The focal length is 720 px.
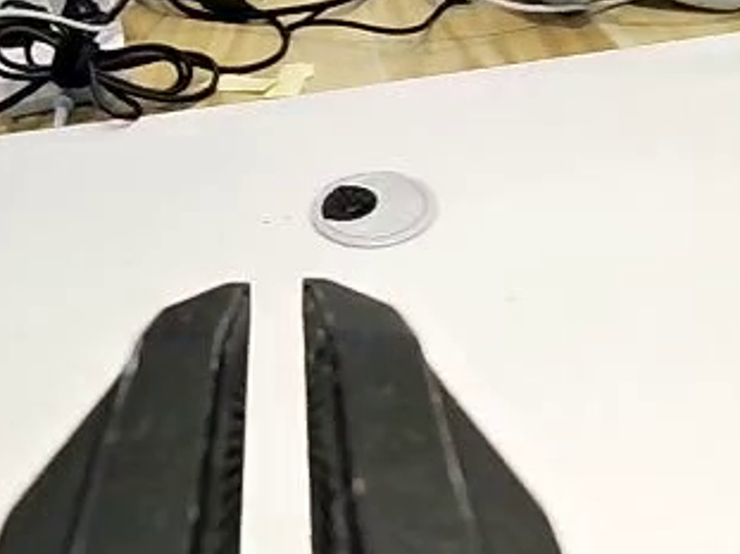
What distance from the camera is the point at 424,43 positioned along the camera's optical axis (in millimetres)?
491

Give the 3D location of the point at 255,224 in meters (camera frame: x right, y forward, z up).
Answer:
(-0.053, 0.330, 0.024)

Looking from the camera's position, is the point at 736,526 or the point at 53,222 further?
the point at 53,222

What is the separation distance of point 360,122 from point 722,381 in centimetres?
22.0

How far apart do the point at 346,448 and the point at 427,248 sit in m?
0.249

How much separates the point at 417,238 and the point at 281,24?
0.962 feet

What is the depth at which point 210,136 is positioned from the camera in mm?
396

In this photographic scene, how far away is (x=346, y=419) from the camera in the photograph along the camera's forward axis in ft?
0.223

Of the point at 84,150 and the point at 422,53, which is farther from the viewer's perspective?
the point at 422,53

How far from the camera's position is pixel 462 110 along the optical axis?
15.70 inches

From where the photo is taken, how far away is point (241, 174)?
0.363 m

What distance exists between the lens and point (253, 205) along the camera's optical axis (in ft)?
1.121

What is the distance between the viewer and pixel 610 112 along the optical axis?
38.5 cm

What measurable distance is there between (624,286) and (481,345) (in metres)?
0.063

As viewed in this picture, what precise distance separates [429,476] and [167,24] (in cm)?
56.2

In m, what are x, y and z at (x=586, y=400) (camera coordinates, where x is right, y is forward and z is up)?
(0.069, 0.248, -0.040)

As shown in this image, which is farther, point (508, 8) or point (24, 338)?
point (508, 8)

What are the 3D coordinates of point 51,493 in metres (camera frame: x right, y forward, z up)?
(-0.028, 0.060, -0.019)

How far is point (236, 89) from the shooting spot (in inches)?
17.99

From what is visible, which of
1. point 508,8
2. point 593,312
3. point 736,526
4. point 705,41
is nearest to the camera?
point 736,526

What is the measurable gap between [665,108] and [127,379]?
0.369m

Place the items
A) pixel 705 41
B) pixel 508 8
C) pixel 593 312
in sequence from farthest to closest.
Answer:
pixel 508 8 → pixel 705 41 → pixel 593 312

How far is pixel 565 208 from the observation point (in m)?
0.326
